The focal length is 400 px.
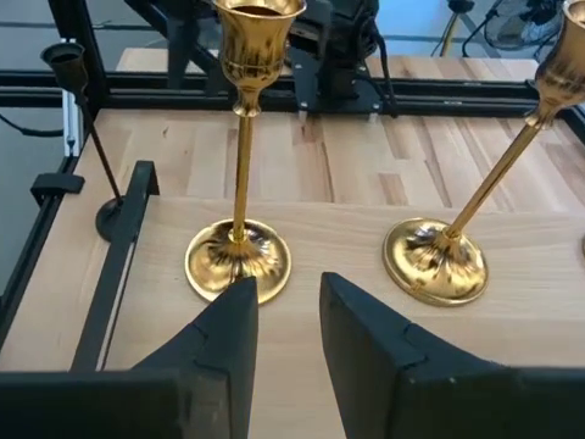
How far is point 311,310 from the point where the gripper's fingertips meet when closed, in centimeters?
13.5

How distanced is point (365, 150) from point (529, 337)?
1.169 feet

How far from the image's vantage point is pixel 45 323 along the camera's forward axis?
356 mm

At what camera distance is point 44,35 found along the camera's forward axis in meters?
2.282

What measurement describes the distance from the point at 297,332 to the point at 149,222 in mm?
126

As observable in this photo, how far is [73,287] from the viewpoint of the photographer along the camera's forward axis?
0.383 metres

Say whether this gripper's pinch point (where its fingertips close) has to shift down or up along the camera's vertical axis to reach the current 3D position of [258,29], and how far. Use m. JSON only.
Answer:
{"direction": "up", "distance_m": 0.086}

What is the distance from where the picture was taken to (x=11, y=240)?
1.329m

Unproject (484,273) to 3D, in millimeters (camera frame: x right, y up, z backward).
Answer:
(121, -34, -262)

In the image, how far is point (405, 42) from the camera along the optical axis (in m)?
2.487

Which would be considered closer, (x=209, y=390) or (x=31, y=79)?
(x=209, y=390)

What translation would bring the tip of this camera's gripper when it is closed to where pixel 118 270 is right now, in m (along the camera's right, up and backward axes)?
(-0.095, -0.009, -0.099)

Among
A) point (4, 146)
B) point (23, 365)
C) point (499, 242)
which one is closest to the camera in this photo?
point (499, 242)

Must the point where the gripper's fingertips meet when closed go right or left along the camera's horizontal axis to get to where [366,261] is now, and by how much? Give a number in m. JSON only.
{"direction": "right", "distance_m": 0.048}

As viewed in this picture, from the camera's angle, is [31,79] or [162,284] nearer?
[162,284]

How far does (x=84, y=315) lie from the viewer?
1.200 feet

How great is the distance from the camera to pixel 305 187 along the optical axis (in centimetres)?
50.4

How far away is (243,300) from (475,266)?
8.56 inches

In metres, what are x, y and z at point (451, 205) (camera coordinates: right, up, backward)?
(0.195, 0.017, -0.509)

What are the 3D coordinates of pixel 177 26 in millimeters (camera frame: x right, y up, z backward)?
(-95, 159, -316)

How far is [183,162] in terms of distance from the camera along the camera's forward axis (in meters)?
0.511

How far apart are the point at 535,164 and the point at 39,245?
2.120ft

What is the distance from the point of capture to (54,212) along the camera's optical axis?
440 mm

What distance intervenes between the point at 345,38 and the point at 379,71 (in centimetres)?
17.5

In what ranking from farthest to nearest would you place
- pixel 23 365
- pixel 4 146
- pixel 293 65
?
pixel 4 146
pixel 293 65
pixel 23 365

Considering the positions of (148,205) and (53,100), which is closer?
(148,205)

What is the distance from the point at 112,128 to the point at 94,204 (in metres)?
0.144
